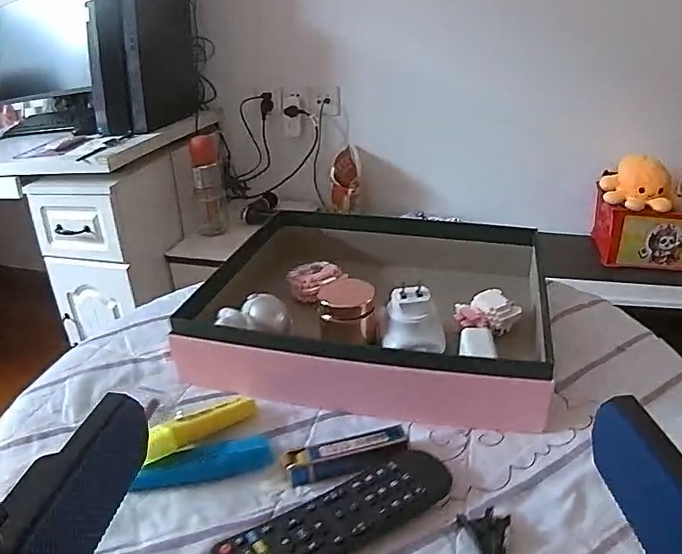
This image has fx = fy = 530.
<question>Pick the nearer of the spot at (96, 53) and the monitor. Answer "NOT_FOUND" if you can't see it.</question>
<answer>the spot at (96, 53)</answer>
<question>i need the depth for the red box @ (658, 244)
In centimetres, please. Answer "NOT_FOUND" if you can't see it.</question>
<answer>113.6 cm</answer>
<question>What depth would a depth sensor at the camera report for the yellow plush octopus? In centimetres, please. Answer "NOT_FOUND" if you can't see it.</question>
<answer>110.2 cm</answer>
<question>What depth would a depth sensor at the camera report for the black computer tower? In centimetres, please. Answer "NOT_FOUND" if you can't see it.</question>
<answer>115.5 cm</answer>
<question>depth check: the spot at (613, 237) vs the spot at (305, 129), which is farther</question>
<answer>the spot at (305, 129)</answer>
